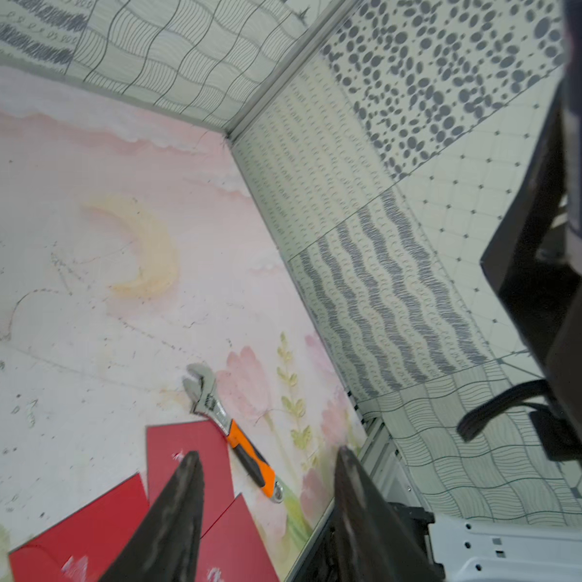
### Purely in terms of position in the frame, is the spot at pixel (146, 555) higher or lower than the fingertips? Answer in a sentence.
In the frame, the spot at pixel (146, 555) appears lower than the fingertips.

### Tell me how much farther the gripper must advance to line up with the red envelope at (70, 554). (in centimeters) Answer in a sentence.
In the gripper's forward direction, the gap from the tips to the red envelope at (70, 554) measures 8.4 cm.

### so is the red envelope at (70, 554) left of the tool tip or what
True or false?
True.

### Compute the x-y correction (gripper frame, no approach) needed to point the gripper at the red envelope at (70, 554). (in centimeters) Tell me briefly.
Move 16.5 cm to the left and 22.2 cm down.

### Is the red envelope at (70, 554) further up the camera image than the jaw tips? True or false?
False.

